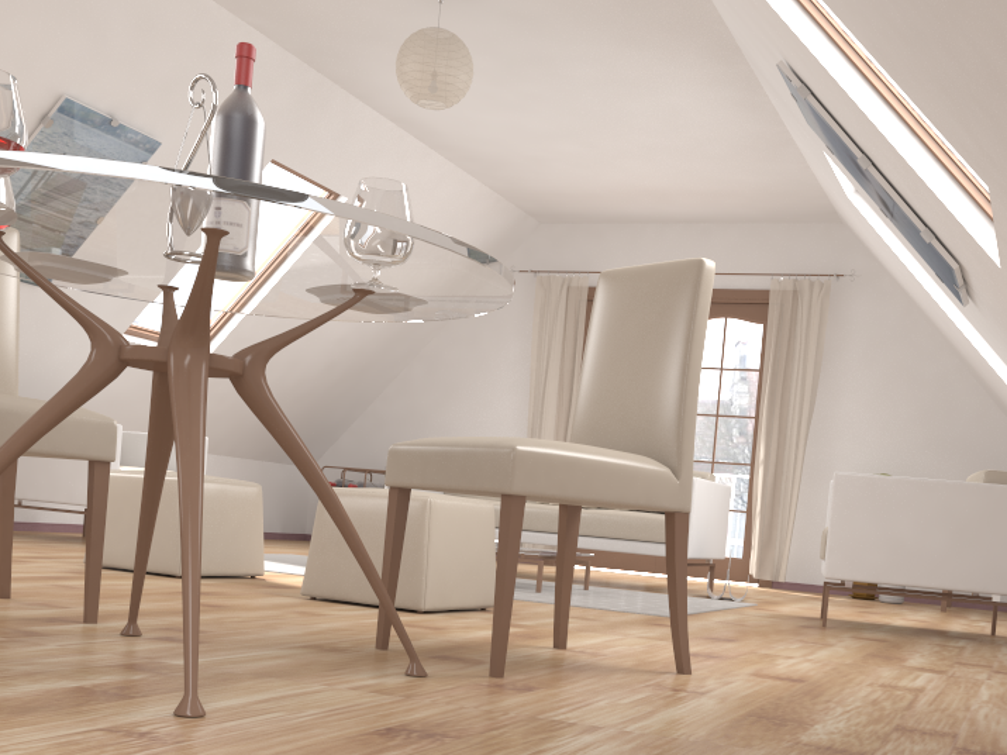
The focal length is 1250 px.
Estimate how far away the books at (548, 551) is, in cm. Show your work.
Opposite edges: (520, 549), (582, 554)
Real size ≈ 29.4 cm
Size in pixels = sqrt((582 - 520)^2 + (554 - 549)^2) = 62 px
Distance from the camera = focal length * real size / size in pixels = 1250 * 29.4 / 62 = 592.7 cm
